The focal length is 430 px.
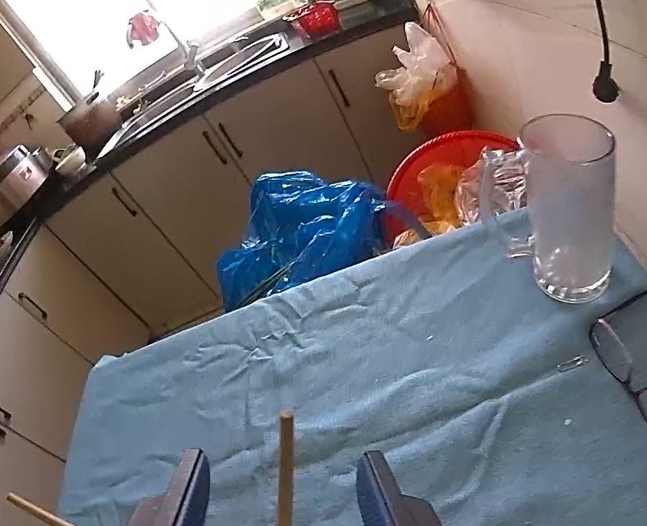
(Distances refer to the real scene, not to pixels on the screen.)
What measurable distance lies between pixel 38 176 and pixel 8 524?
1189 millimetres

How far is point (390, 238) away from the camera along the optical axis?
725 mm

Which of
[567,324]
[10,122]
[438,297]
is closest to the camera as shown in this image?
[567,324]

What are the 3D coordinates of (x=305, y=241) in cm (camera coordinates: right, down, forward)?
(-3.0, -3.7, 71.6)

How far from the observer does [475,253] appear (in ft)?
1.424

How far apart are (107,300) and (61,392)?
48.9 centimetres

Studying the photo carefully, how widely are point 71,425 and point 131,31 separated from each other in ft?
4.475

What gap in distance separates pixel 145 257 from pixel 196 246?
20.8 centimetres

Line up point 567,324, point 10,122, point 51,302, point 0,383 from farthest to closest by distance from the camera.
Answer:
1. point 10,122
2. point 51,302
3. point 0,383
4. point 567,324

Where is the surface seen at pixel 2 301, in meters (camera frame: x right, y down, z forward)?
(-0.956, 0.067, 1.024)

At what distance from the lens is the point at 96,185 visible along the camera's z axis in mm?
1283

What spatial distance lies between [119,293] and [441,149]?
135.7cm

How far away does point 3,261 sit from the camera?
1126 mm

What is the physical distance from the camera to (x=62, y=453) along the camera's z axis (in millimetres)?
1004

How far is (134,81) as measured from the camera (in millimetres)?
1640

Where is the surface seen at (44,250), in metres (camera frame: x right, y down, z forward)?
(-0.971, -0.089, 1.285)

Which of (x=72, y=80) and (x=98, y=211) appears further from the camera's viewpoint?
(x=72, y=80)

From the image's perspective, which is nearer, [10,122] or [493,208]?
[493,208]

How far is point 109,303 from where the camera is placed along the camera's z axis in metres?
1.550

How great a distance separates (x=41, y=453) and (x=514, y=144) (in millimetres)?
1390

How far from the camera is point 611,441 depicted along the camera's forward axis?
248 mm

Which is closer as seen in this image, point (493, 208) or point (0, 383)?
point (493, 208)

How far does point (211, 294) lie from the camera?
1667 millimetres
